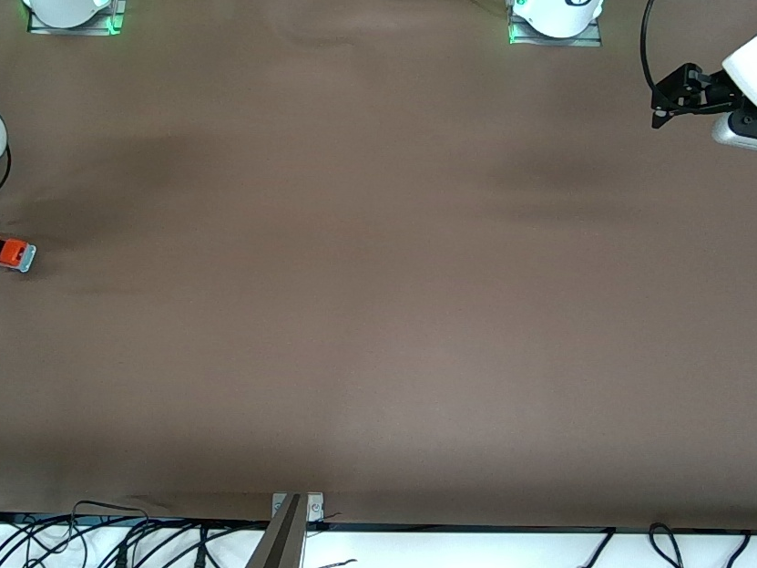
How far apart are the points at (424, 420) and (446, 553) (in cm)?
20.4
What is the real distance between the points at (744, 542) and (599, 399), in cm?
29.6
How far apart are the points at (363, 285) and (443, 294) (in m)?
0.143
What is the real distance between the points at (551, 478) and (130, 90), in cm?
105.0
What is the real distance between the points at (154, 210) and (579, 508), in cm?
89.4
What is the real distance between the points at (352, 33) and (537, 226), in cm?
54.2
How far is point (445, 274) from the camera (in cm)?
108.1
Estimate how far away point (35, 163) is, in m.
1.154
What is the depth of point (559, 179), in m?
1.142
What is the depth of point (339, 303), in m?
1.065
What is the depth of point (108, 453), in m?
0.985
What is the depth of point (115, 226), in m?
1.115
